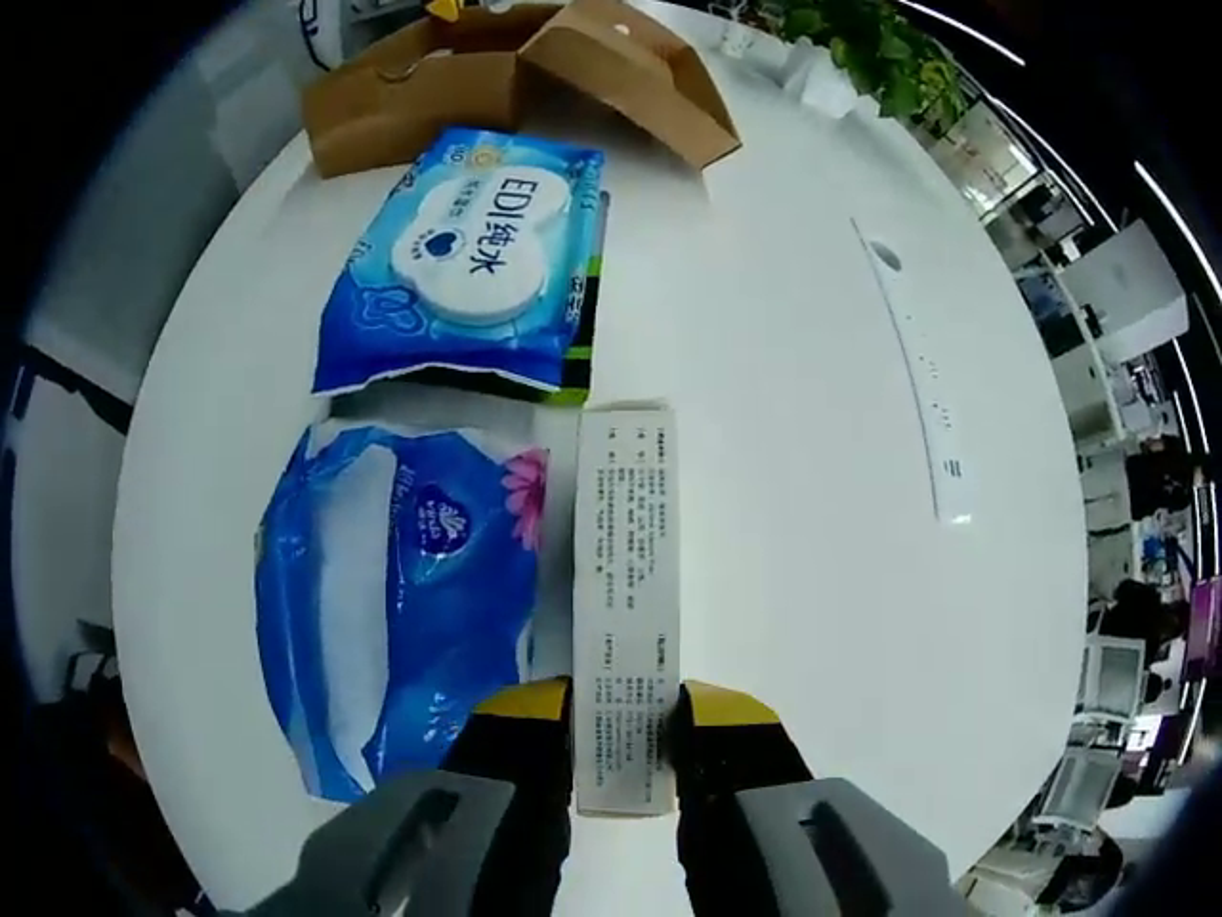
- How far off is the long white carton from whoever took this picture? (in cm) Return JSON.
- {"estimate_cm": 10.2}
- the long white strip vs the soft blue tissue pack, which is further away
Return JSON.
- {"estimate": "long white strip"}
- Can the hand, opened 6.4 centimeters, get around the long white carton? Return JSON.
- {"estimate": true}
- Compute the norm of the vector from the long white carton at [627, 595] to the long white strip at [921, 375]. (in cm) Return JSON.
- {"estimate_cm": 29.7}
